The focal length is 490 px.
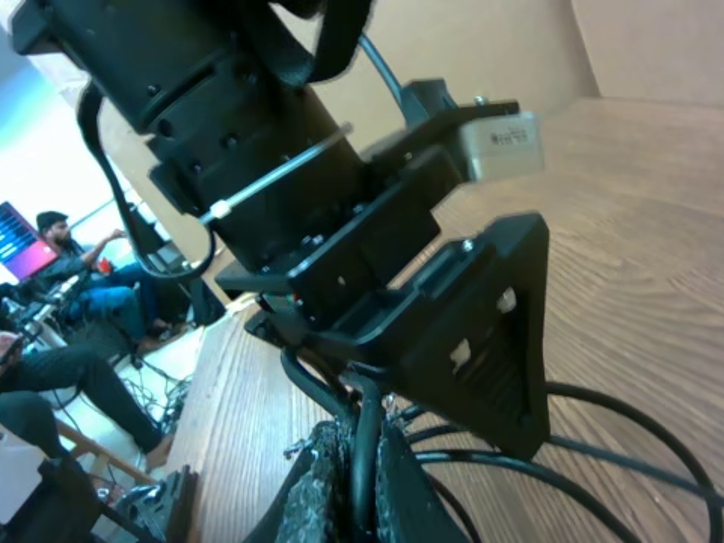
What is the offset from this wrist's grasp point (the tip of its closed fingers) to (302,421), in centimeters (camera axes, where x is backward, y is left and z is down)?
(-42.6, 6.5, 12.5)

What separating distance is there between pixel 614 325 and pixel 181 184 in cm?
36.2

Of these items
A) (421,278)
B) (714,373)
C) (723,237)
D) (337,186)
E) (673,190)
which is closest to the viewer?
(421,278)

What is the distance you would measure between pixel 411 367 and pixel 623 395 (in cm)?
28.6

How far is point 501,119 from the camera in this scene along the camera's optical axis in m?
0.191

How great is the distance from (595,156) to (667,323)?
1.166 ft

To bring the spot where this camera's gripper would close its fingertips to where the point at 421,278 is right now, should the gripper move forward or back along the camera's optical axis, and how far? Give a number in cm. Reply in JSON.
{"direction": "forward", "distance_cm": 3.5}

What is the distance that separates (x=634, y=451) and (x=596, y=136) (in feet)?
1.743

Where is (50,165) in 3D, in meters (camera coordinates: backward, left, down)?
(-3.286, 2.081, -0.712)

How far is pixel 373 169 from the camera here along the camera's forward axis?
16.4 centimetres

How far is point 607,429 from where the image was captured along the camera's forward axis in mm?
322

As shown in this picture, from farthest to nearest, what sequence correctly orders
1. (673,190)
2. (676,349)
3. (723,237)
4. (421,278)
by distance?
(673,190)
(723,237)
(676,349)
(421,278)

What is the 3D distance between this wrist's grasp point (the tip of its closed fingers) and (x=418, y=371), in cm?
2.7

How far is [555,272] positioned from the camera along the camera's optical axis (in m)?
0.491

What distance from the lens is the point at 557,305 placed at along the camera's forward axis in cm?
44.9

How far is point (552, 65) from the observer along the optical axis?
0.839 meters

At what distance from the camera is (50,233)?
8.750 ft

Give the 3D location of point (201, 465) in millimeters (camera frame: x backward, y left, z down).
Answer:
(-557, 182, 220)

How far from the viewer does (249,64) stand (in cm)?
14.1

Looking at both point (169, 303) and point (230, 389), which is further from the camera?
point (169, 303)

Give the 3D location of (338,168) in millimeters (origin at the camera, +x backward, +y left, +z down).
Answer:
(-154, 7, -32)

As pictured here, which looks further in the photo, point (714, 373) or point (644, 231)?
point (644, 231)

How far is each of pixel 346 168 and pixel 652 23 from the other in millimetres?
656

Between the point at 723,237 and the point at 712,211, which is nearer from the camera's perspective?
the point at 723,237

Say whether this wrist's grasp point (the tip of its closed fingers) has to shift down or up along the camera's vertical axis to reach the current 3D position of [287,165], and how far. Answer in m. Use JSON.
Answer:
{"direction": "up", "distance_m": 0.066}

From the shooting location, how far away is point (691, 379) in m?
0.317
